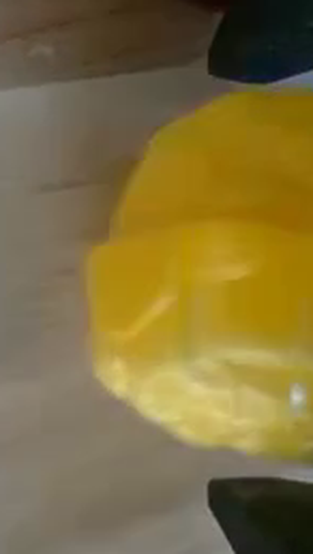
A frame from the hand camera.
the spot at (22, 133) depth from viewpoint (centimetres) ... 10.7
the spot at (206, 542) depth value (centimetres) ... 11.9
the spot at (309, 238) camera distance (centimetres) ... 7.9
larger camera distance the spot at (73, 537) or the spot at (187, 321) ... spot at (73, 537)
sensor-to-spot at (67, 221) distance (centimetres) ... 10.9
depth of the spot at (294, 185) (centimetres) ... 8.2
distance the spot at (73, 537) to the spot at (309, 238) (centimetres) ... 6.5
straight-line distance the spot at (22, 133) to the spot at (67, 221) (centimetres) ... 1.5
